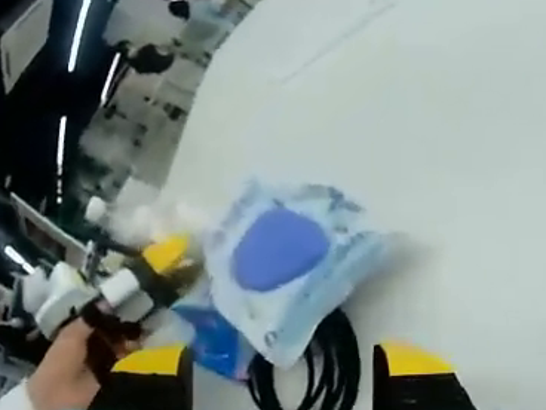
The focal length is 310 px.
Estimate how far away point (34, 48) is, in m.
2.49
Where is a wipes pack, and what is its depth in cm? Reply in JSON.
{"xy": [293, 248], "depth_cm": 23.1}
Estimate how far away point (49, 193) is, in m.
4.26
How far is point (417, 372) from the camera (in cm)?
7.9
